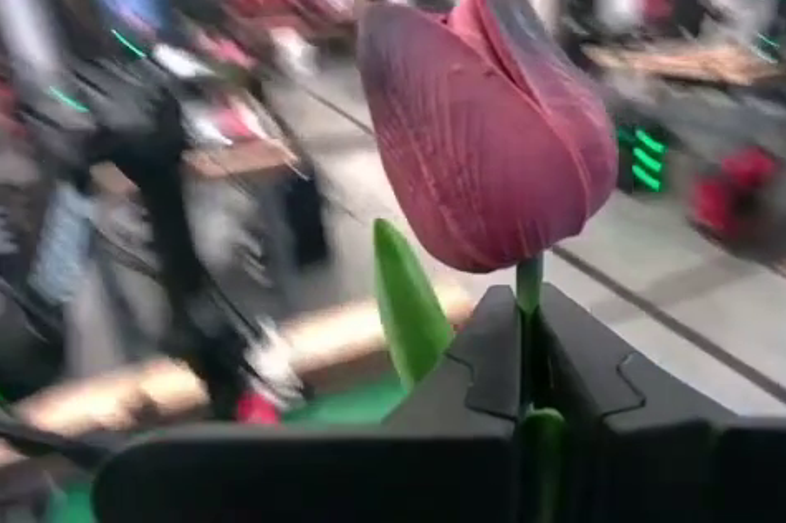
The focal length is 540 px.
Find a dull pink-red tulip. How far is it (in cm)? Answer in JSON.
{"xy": [485, 116], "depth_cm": 8.6}
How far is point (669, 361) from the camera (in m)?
2.027
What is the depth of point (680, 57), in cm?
336.6
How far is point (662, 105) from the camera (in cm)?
354.4
